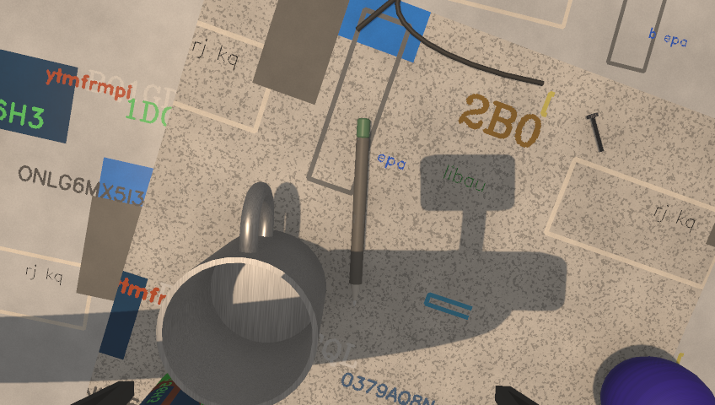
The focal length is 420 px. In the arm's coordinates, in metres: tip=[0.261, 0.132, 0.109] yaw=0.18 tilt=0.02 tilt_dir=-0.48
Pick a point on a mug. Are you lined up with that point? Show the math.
Mug: at (245, 315)
Going straight down, the gripper lands at: (336, 243)
Gap right in the picture ≈ -0.064 m
Gap up in the picture ≈ -0.051 m
Picture right, in the arm's axes = (cos(yaw), sin(yaw)) = (cos(0.18), sin(0.18)) = (0.984, 0.179)
Picture up, in the arm's axes = (-sin(yaw), cos(yaw)) = (-0.179, 0.984)
Move = gap right · picture right + gap up · picture up = -0.064 · (0.984, 0.179) + (-0.051) · (-0.179, 0.984) = (-0.054, -0.062) m
Goal = tip + move = (0.261, 0.132) + (-0.054, -0.062) = (0.207, 0.070) m
Distance to move = √((-0.054)² + (-0.062)²) = 0.082 m
Lined up (within 0.02 m)? 0.082 ≥ 0.02, so no
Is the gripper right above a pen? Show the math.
Pen: at (359, 206)
Going straight down, the gripper lands at: (336, 243)
Gap right in the picture ≈ 0.015 m
Gap up in the picture ≈ 0.028 m
Picture right, in the arm's axes = (cos(yaw), sin(yaw)) = (cos(0.18), sin(0.18)) = (0.984, 0.179)
Picture up, in the arm's axes = (-sin(yaw), cos(yaw)) = (-0.179, 0.984)
Move = gap right · picture right + gap up · picture up = 0.015 · (0.984, 0.179) + 0.028 · (-0.179, 0.984) = (0.010, 0.030) m
Goal = tip + move = (0.261, 0.132) + (0.010, 0.030) = (0.271, 0.162) m
Distance to move = √(0.010² + 0.030²) = 0.032 m
Lined up (within 0.02 m)? 0.032 ≥ 0.02, so no
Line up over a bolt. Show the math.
Bolt: at (596, 130)
Going straight down, the gripper lands at: (336, 243)
Gap right in the picture ≈ 0.179 m
Gap up in the picture ≈ 0.082 m
Picture right, in the arm's axes = (cos(yaw), sin(yaw)) = (cos(0.18), sin(0.18)) = (0.984, 0.179)
Picture up, in the arm's axes = (-sin(yaw), cos(yaw)) = (-0.179, 0.984)
Move = gap right · picture right + gap up · picture up = 0.179 · (0.984, 0.179) + 0.082 · (-0.179, 0.984) = (0.161, 0.113) m
Goal = tip + move = (0.261, 0.132) + (0.161, 0.113) = (0.422, 0.245) m
Distance to move = √(0.161² + 0.113²) = 0.197 m
Lined up already (within 0.02 m)? 0.197 ≥ 0.02, so no
